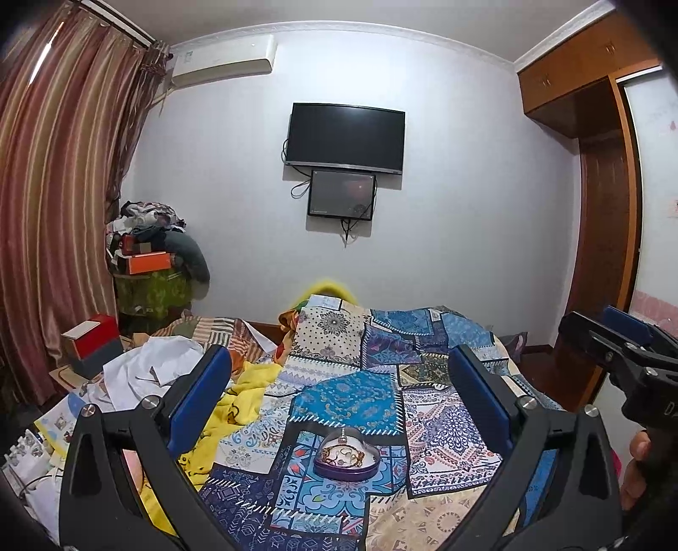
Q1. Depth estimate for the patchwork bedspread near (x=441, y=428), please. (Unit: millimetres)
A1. 373 mm

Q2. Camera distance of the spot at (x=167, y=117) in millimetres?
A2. 1474 mm

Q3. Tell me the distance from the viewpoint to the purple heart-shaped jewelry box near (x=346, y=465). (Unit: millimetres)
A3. 314 mm

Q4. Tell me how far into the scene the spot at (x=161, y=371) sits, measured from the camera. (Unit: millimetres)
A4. 629 mm

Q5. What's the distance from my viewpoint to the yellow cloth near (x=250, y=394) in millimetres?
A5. 544 mm

